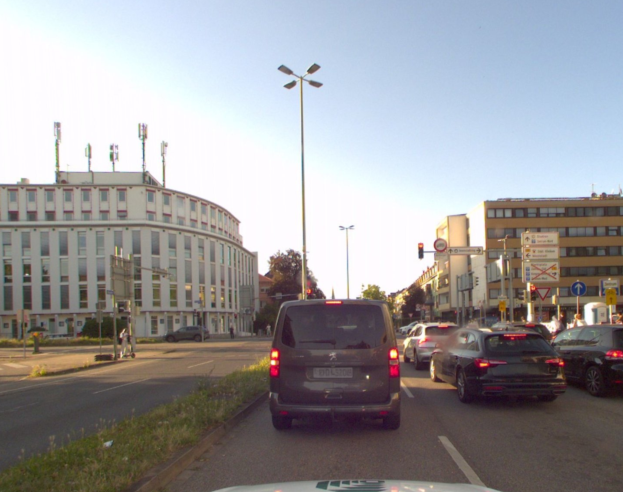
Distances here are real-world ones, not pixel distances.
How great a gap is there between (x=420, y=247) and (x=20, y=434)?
1896 cm

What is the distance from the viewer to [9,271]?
6893 centimetres

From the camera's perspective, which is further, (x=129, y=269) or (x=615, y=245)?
(x=615, y=245)

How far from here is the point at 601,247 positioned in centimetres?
5741

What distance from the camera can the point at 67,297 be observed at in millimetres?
59118

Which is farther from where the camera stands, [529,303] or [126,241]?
[126,241]

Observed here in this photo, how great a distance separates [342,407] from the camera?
525 centimetres

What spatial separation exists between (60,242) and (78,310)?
931cm

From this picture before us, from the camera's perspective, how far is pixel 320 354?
5.52 metres

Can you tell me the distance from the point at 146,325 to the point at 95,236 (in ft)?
45.2

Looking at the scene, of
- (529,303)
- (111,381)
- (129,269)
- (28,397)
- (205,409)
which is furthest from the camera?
(529,303)

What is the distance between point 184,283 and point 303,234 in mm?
45333

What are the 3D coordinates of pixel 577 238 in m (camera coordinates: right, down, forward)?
(37.71, -1.01, 57.77)

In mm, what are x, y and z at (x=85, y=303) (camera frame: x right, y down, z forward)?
(-33512, 8806, 65331)

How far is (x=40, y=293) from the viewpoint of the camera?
5934 centimetres

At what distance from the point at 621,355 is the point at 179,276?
60.8 metres

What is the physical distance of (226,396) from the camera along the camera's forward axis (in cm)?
797

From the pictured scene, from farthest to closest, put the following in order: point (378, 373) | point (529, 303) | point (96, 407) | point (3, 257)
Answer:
1. point (3, 257)
2. point (529, 303)
3. point (96, 407)
4. point (378, 373)

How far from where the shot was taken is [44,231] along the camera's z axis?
60.7 meters

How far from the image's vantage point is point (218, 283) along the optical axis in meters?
68.7

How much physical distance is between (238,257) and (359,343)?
72.9m

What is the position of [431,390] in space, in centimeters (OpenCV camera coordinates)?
(272, 319, 890)

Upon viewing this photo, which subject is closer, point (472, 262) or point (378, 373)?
point (378, 373)
